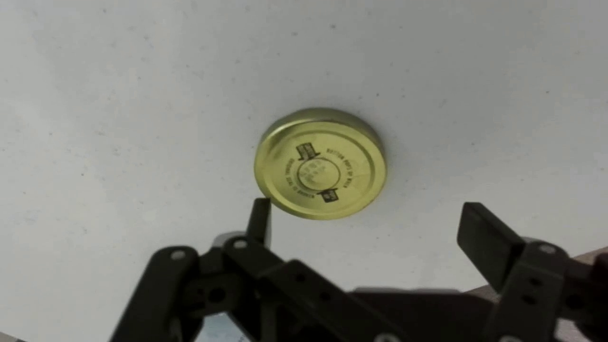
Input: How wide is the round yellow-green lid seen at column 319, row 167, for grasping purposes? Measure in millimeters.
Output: 64 mm
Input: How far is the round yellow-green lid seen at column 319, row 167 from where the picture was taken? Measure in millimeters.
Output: 173 mm
